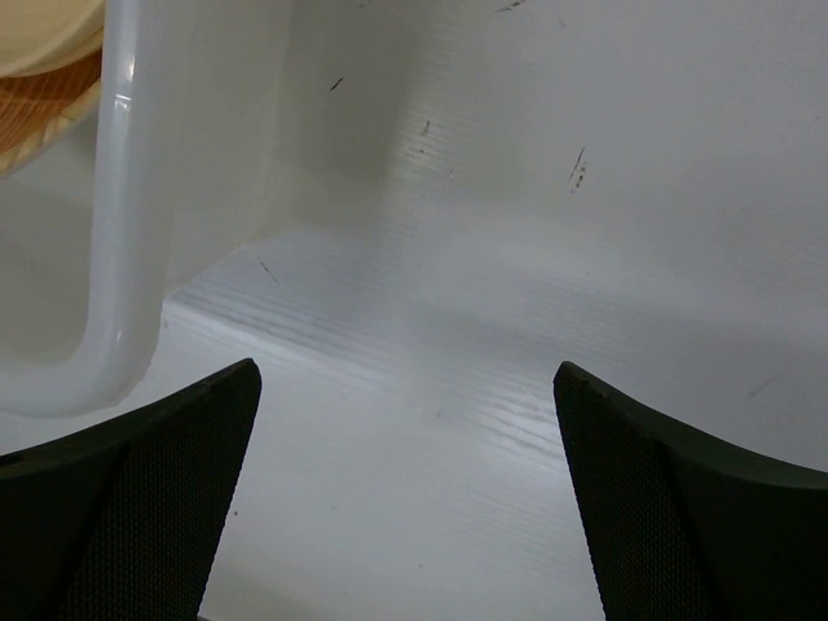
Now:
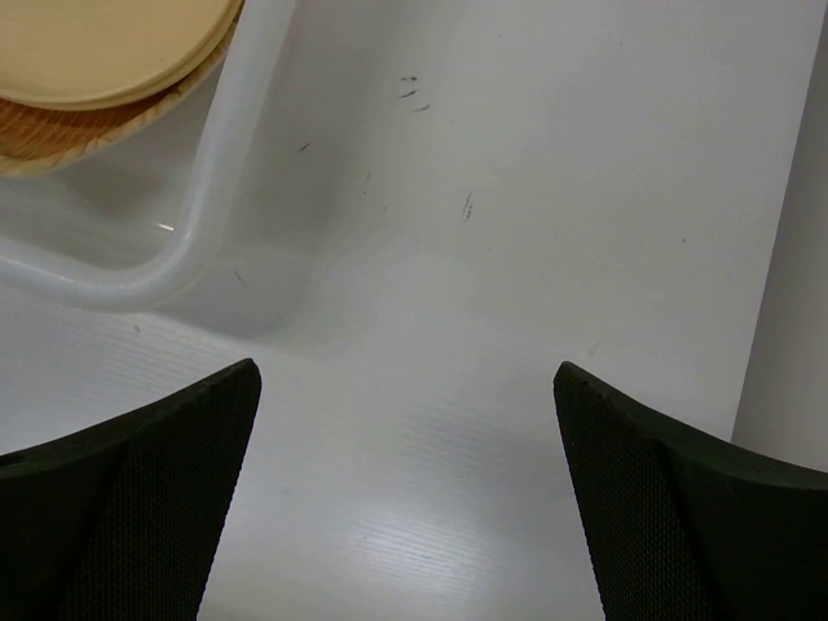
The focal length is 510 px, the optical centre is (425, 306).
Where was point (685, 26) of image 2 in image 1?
out of view
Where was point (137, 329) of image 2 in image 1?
[172, 320]
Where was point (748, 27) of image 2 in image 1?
out of view
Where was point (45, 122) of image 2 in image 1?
[13, 96]
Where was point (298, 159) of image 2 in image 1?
[331, 103]
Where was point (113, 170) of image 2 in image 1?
hidden
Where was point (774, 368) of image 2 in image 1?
out of view
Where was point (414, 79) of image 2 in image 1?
out of view
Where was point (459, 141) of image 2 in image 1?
[570, 58]
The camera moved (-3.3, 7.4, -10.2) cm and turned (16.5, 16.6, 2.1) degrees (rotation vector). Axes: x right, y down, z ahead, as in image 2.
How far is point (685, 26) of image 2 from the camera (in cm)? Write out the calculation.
Match in image 1: out of view, so can't triangulate
Depth ≈ 37.6 cm
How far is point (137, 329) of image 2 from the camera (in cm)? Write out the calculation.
Match in image 1: (172, 320)
Lens distortion: small
With the camera's turn undone = (172, 320) rotated by (-16.5, -16.6, -2.1) degrees = (-73, 511)
Parallax in x = -73 - 137 = -210 px
Pixels from centre = -73 - 425 = -498 px
Depth = (focal length · move right - pixels from centre · move ahead) / parallax = (510 · (-3.3) - (-498) · (-10.2)) / (-210) = (-1683 - 5079.6) / (-210) = -6762.6 / (-210) = 32.2 cm
